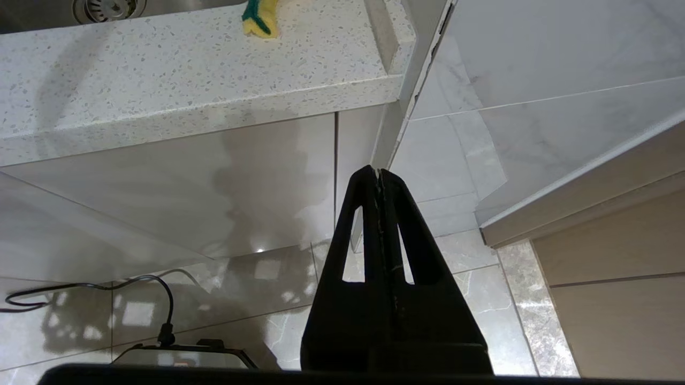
Prompt: Need depth of pixel (16, 106) from the camera. Give it in centimeters. No need to be exact.
Response: 27 cm

Prompt: Quick one: pixel (237, 68) or pixel (193, 330), which is farther out from the camera?
Response: pixel (193, 330)

Prompt: Between pixel (515, 340) and pixel (50, 99), which is at greater depth?
Response: pixel (515, 340)

Prompt: how far apart pixel (237, 68) and pixel (16, 106)
Give it in centimeters. No need to be exact.
Response: 17 cm

Prompt: Let me know the depth of pixel (564, 309). Give it in centimeters. No need to be exact.
Response: 106 cm

Prompt: Depth to pixel (265, 118), please. Give it in centimeters. No need to be exact.
Response: 32 cm

